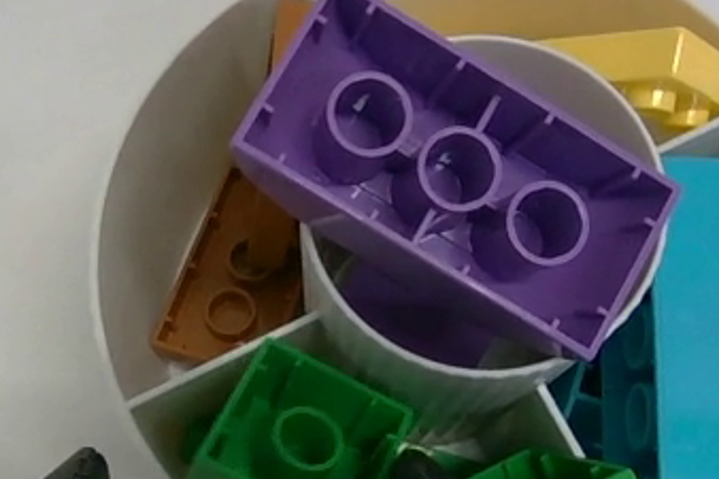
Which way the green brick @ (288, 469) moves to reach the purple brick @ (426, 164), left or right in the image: right.
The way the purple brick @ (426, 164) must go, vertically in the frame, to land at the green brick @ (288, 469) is down.
